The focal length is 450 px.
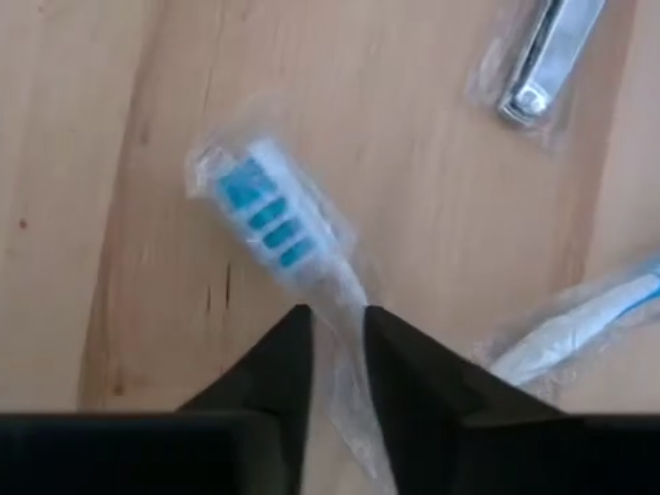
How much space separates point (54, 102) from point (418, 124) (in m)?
0.091

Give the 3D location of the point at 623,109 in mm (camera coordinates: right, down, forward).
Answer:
(93, -44, 147)

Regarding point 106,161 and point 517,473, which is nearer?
point 517,473

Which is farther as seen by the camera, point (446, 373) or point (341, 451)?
point (341, 451)

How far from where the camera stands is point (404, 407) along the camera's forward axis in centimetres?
7.6

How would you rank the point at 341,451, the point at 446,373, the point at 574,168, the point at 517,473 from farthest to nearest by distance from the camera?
the point at 574,168
the point at 341,451
the point at 446,373
the point at 517,473

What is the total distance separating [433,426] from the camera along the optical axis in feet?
0.214

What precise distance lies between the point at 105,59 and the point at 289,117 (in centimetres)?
4.5

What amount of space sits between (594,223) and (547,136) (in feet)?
0.105

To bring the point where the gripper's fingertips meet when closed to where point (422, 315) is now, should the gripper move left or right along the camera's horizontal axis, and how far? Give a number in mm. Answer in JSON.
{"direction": "right", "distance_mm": 24}

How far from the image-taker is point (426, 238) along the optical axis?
12.7 centimetres

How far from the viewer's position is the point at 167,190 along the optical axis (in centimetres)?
10.3

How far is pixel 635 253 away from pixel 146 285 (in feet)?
0.496

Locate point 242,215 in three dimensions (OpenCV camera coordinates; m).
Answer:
(-0.020, -0.007, 0.101)

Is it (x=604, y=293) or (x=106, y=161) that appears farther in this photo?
(x=604, y=293)

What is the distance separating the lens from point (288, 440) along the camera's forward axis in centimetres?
6.3

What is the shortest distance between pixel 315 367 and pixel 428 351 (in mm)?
42

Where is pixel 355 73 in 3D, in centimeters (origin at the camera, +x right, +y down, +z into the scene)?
(0.7, -4.6, 11.9)

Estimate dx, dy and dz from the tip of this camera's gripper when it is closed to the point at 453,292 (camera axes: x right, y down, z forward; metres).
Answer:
(0.033, -0.007, 0.022)

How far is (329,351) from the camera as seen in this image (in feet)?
0.374

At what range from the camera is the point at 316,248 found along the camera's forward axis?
0.107 m

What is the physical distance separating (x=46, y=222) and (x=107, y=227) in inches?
0.52

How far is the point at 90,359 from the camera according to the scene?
0.329 ft

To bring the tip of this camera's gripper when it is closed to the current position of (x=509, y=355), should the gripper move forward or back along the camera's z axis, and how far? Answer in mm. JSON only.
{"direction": "forward", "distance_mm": 25}

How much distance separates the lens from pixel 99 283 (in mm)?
100

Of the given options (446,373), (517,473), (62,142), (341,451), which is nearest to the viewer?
(517,473)

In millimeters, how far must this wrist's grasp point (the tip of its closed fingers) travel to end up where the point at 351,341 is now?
7
